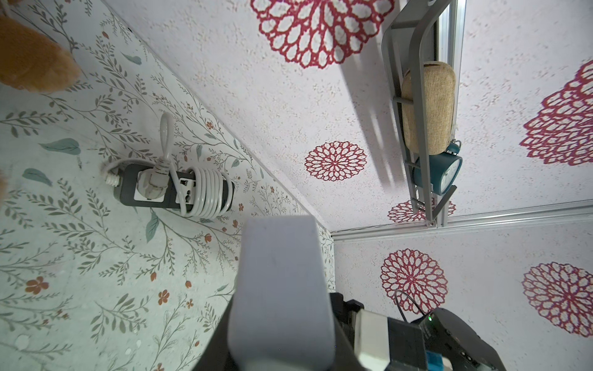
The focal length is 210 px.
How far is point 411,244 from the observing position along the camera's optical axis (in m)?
0.814

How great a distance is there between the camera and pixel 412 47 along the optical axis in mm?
218

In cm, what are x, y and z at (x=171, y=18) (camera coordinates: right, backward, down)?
(-16.9, -32.0, -24.0)

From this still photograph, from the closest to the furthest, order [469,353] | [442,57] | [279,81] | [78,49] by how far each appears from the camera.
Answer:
[469,353] → [78,49] → [442,57] → [279,81]

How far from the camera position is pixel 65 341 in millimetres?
198

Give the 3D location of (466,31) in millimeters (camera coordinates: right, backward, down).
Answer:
(272, -304, -209)

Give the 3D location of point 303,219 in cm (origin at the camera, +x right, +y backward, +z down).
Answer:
(0.9, -8.8, 1.4)

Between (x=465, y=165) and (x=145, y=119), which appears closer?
(x=145, y=119)

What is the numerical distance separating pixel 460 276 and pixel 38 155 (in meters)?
1.029

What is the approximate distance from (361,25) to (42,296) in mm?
485

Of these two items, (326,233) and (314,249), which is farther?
(326,233)

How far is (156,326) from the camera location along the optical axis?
0.264 metres

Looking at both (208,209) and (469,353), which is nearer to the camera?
(469,353)

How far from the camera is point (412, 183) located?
0.456m

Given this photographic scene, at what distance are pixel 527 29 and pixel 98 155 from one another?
595 mm

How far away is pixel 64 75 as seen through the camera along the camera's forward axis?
190 mm

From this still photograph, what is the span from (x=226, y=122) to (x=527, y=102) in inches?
23.00

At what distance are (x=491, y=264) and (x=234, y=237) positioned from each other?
83.0cm

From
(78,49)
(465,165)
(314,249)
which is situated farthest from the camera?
(465,165)

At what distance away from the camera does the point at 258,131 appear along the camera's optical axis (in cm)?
49.9

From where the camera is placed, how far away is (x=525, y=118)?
404 mm

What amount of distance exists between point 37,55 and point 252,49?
0.859ft

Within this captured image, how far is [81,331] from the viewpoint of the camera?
0.208 metres
